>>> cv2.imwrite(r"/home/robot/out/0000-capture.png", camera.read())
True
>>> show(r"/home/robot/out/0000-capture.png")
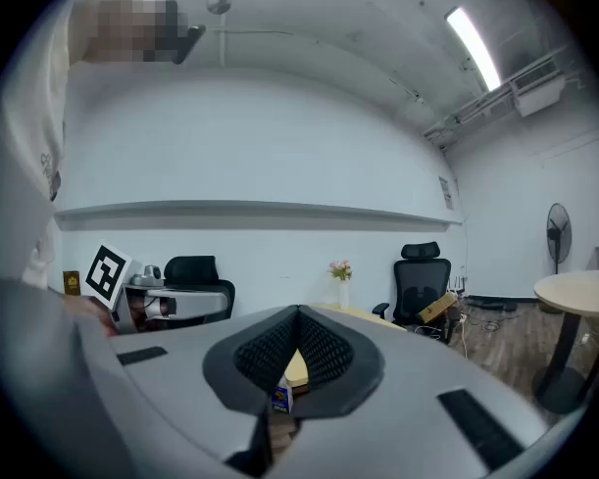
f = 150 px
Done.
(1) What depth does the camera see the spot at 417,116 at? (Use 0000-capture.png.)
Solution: I'd say 1526 millimetres.
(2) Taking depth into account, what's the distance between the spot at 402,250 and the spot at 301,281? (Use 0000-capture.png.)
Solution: Around 1041 millimetres.
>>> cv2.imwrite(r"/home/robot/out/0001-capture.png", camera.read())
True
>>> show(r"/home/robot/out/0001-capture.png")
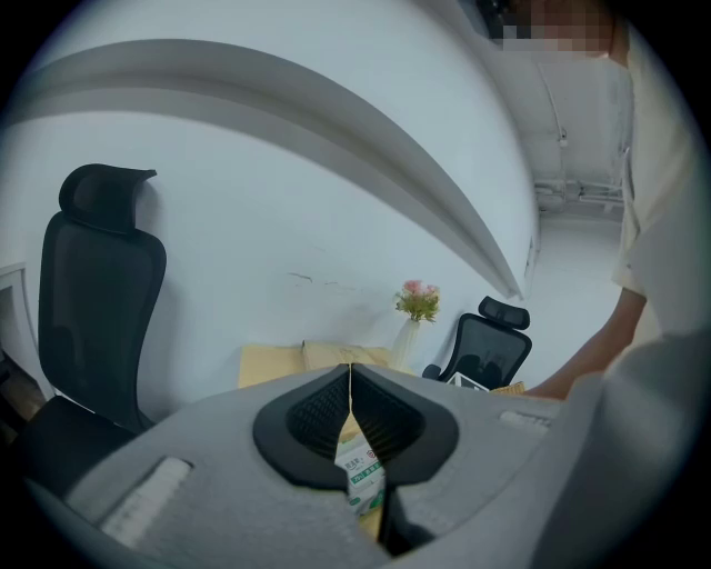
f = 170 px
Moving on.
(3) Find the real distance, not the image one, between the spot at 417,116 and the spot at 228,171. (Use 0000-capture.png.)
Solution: 2846 millimetres or so.
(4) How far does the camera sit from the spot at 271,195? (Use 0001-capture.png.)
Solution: The depth is 417 millimetres.
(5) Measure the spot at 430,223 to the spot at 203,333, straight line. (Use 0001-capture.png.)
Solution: Just about 993 millimetres.
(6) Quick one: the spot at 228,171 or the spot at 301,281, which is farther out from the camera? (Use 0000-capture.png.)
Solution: The spot at 301,281 is further.
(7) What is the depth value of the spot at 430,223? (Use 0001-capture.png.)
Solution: Roughly 739 millimetres from the viewpoint.
